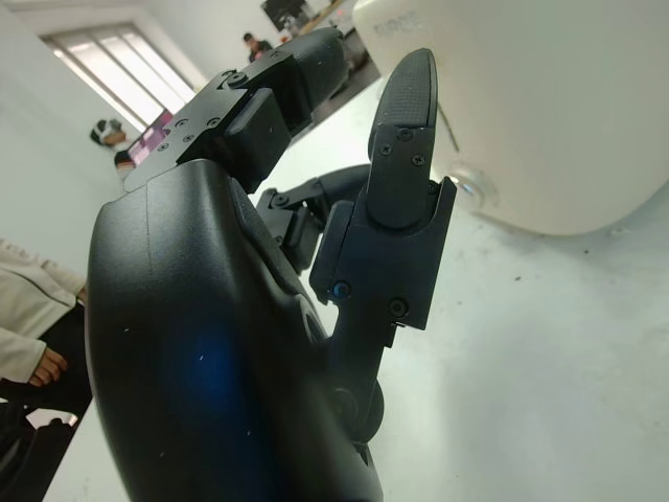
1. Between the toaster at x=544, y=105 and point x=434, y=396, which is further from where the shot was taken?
Point x=434, y=396
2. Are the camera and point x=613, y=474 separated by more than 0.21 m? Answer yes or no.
No
